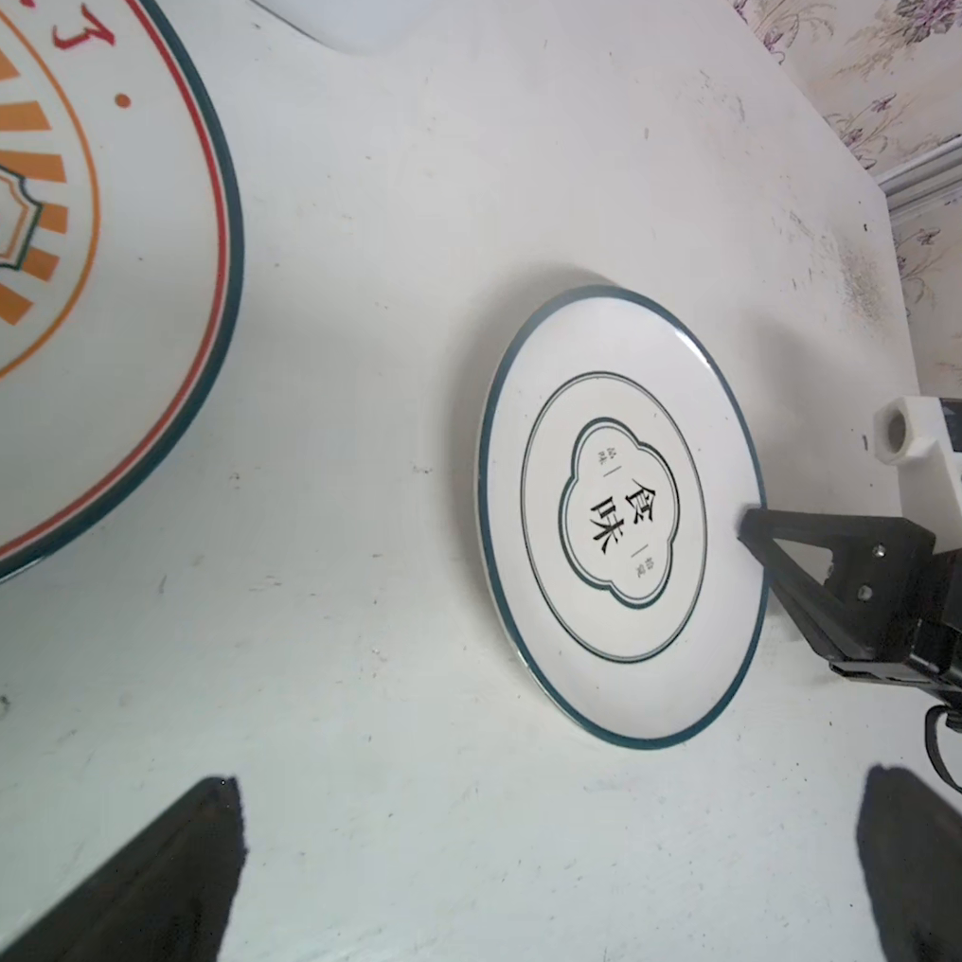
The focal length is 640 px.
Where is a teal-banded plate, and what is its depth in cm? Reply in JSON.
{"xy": [622, 481], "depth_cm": 28.2}
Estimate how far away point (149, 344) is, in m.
0.156
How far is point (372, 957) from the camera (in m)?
0.175
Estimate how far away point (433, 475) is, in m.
0.215
